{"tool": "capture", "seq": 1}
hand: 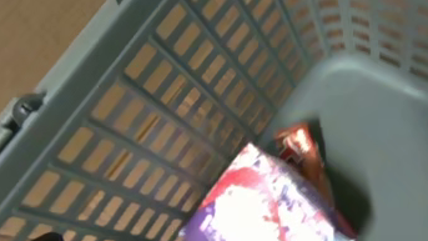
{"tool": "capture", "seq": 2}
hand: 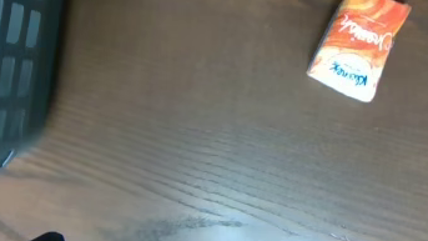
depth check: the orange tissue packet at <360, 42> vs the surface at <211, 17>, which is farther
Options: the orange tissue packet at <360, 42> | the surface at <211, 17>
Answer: the surface at <211, 17>
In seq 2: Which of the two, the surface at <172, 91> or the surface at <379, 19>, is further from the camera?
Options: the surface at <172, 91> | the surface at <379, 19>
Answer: the surface at <172, 91>
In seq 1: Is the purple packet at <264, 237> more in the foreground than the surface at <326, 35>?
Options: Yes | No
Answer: Yes
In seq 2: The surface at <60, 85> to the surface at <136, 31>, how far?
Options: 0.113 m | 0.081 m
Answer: 0.081 m
